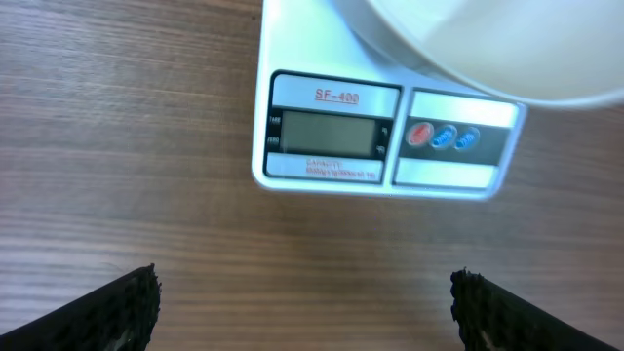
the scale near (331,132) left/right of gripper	right
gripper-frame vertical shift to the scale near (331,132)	up by 0.020 m
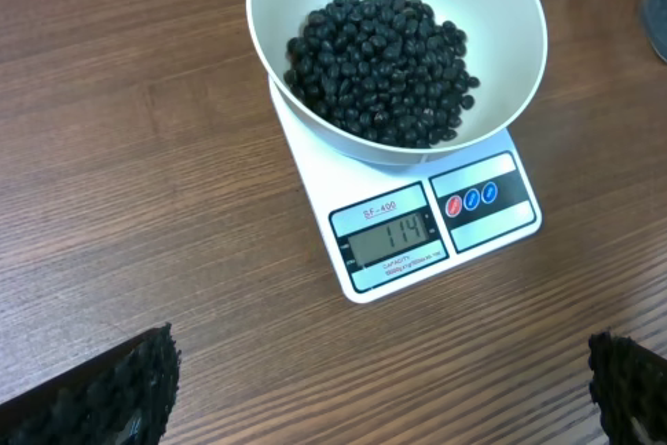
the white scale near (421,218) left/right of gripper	right
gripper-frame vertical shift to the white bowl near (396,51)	up by 0.031 m
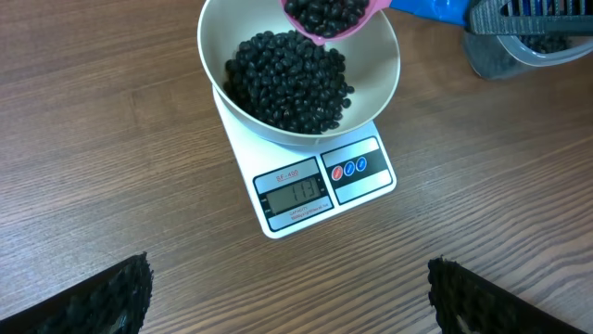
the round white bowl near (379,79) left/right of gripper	right
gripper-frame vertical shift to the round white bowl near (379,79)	up by 0.024 m
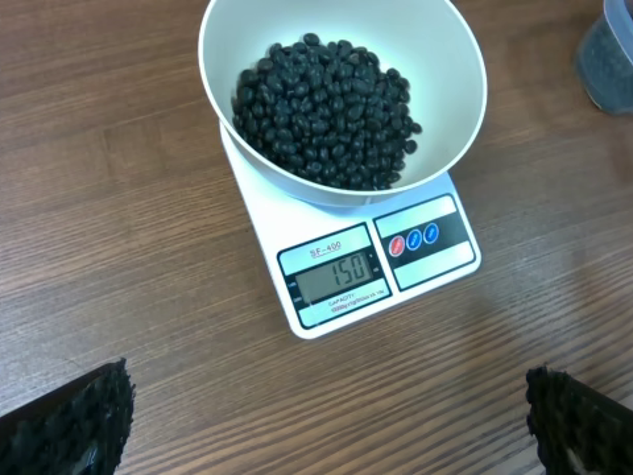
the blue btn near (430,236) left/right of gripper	right
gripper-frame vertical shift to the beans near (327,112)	up by 0.024 m
